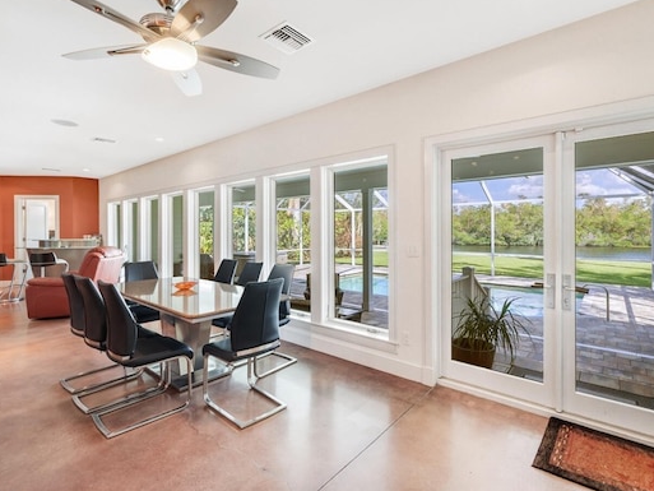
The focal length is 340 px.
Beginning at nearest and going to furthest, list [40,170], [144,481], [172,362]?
[144,481], [172,362], [40,170]

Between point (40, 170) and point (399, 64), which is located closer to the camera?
point (399, 64)

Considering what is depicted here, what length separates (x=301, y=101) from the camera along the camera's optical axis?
372 cm

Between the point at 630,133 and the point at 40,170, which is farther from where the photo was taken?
the point at 40,170

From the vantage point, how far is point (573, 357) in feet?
8.02

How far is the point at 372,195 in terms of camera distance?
14.0 ft

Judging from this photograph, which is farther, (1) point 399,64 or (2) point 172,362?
(2) point 172,362

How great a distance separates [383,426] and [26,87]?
453 centimetres

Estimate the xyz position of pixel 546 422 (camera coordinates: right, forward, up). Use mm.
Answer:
(1582, 2399, -1273)

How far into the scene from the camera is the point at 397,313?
3268 millimetres

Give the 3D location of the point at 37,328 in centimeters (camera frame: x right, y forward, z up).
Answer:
(-415, 504, -119)

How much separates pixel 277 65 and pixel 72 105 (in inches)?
103

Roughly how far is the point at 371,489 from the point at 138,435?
1.62 metres

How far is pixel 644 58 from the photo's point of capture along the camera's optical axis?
80.9 inches

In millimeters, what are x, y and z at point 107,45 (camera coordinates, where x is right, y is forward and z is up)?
(-1706, 2695, 1566)

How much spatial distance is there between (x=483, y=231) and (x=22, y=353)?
512 cm

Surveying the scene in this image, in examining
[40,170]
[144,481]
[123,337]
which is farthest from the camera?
[40,170]

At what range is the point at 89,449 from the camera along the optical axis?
2228mm

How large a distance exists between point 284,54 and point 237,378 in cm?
290

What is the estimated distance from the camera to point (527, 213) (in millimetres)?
2705

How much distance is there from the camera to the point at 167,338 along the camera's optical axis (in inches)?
117

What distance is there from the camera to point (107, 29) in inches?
97.3

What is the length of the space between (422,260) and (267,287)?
143cm
